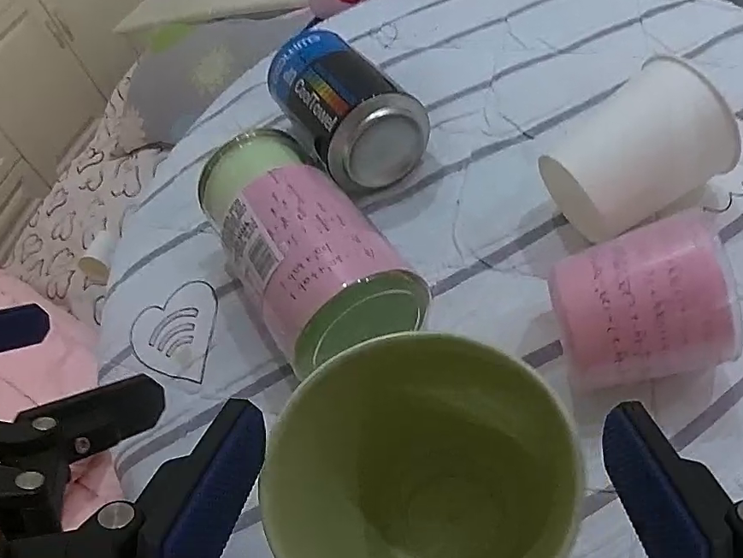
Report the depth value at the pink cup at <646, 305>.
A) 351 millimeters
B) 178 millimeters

B

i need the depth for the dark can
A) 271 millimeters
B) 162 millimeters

A

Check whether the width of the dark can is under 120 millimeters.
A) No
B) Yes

B

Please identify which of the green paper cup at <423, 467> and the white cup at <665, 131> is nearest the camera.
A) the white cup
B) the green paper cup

B

